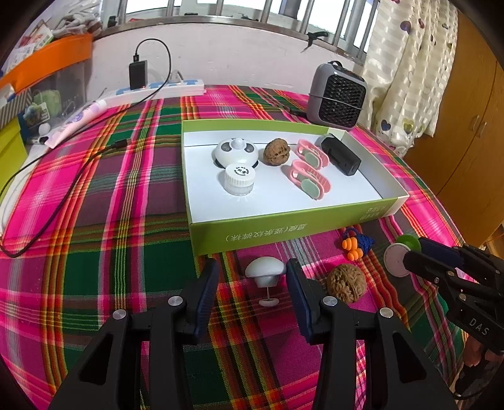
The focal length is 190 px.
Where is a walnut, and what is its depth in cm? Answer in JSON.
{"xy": [277, 151], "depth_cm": 19.4}
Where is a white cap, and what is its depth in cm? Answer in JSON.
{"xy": [238, 175], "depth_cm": 16.0}
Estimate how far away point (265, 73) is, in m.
0.496
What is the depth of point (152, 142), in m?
0.210
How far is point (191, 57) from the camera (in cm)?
39.5
